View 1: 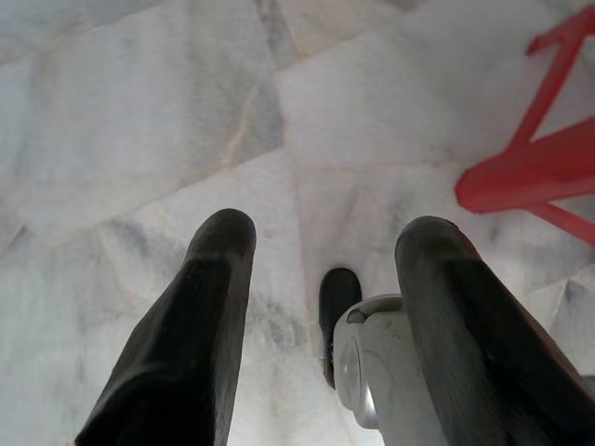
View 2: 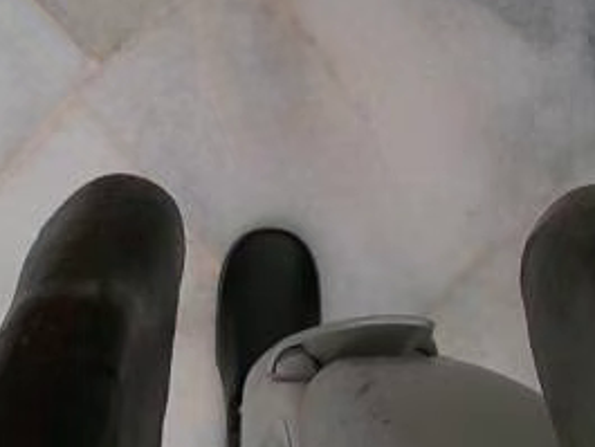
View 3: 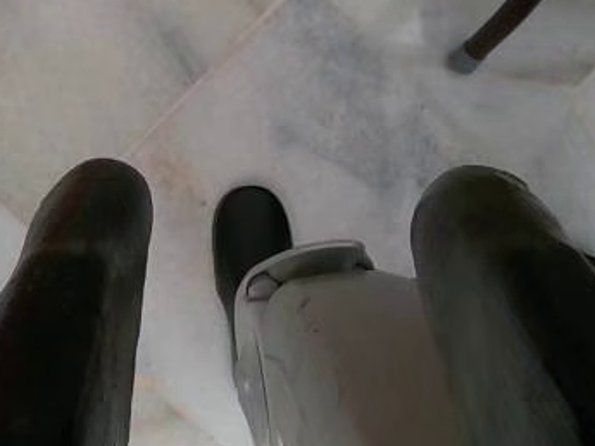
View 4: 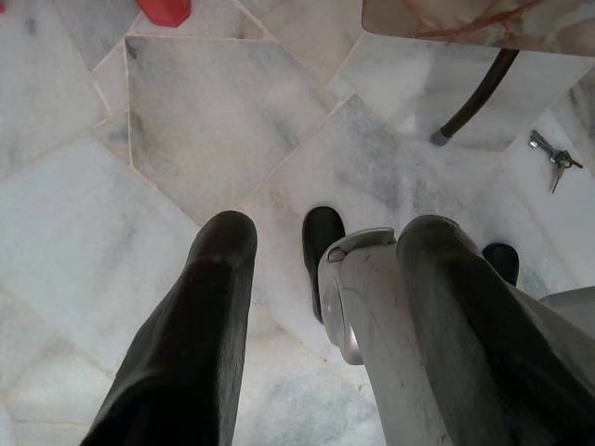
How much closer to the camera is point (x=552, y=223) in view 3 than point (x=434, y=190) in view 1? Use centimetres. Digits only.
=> 56.5
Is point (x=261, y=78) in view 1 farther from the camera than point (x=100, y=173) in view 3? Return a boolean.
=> true
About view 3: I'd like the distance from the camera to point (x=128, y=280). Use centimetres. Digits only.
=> 8.6
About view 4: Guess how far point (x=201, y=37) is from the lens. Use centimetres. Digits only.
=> 62.3
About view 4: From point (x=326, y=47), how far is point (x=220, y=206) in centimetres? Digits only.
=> 32.0
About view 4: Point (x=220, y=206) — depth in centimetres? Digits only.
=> 63.2
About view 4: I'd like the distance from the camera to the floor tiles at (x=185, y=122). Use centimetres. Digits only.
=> 62.7
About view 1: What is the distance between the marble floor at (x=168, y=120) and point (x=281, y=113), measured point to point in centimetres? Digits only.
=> 20.1
